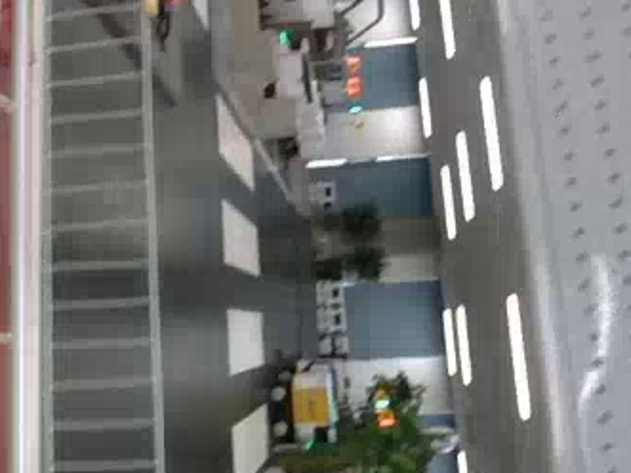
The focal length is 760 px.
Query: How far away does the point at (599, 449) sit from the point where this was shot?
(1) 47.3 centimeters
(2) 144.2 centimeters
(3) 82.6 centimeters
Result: 1
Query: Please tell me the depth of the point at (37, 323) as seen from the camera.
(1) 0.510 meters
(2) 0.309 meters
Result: 1
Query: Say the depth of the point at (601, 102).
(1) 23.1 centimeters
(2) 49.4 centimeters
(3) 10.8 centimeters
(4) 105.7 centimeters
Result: 2
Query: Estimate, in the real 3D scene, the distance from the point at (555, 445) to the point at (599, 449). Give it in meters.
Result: 0.024 meters
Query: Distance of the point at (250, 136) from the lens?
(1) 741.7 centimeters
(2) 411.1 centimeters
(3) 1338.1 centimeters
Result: 1
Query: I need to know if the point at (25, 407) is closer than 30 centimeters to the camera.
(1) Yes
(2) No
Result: 2
